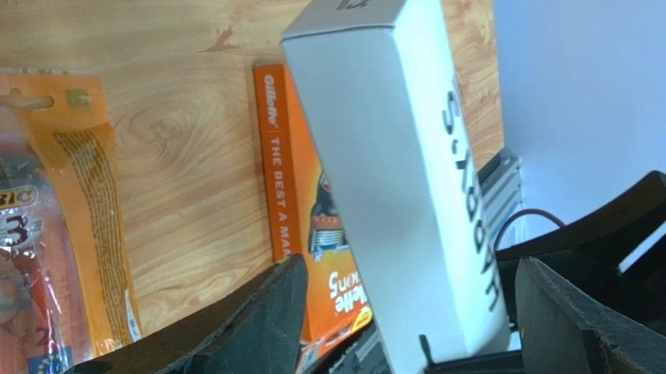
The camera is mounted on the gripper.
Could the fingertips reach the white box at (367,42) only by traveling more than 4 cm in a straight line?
yep
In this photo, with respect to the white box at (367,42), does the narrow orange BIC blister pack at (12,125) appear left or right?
left
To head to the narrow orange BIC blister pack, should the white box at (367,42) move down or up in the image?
down
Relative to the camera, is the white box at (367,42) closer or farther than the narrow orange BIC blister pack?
closer
